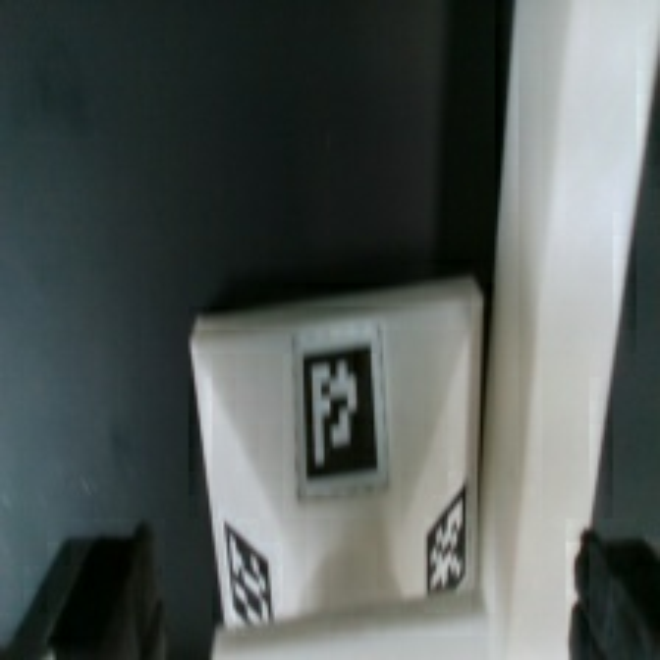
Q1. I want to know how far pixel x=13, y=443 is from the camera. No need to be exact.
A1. 149 mm.

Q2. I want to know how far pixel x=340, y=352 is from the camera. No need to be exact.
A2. 129 mm.

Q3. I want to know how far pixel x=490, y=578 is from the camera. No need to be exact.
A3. 143 mm.

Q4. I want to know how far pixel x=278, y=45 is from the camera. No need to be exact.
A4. 125 mm.

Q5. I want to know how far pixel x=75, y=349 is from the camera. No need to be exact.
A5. 142 mm.

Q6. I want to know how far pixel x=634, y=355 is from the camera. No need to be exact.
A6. 150 mm.

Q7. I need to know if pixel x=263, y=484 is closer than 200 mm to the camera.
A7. Yes.

